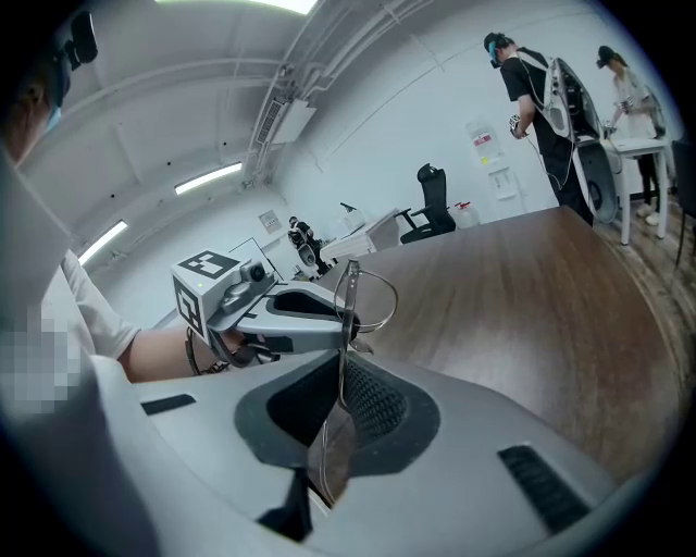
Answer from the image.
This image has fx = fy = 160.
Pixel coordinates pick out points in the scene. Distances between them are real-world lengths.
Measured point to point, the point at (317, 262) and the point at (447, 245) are 3.0 m apart.
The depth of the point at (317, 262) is 3.3 m.
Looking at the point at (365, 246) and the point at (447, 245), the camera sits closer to the point at (447, 245).
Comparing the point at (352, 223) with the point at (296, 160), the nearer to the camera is the point at (352, 223).
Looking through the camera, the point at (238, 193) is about 3.5 m away.
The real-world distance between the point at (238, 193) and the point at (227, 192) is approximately 0.3 m.
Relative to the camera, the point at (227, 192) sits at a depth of 3.3 m.
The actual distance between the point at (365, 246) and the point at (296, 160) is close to 2.8 m.
